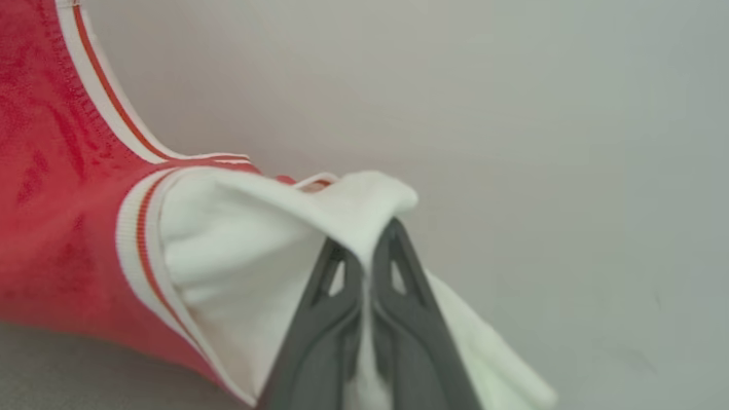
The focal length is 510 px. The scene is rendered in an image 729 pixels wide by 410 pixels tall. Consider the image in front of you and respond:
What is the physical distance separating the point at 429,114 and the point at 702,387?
0.939 feet

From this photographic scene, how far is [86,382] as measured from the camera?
0.927 feet

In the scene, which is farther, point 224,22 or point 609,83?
point 224,22

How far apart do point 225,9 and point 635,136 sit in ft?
0.863

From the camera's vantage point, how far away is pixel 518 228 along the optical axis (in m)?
0.341

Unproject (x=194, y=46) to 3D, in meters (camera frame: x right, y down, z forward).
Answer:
(-0.119, -0.111, 0.346)

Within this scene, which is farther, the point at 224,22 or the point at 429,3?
the point at 224,22

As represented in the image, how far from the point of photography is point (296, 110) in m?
0.347

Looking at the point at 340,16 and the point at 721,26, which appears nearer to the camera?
the point at 721,26

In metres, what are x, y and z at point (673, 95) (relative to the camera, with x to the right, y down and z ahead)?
(0.164, -0.059, 0.263)

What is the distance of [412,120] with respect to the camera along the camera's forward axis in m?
0.323

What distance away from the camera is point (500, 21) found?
0.893ft

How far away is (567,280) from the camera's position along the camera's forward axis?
349 millimetres

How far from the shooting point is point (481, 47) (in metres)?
0.284

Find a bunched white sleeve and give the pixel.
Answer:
(259, 236)

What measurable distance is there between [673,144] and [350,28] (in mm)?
197

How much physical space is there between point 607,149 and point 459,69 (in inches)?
3.86

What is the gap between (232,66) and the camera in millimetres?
344
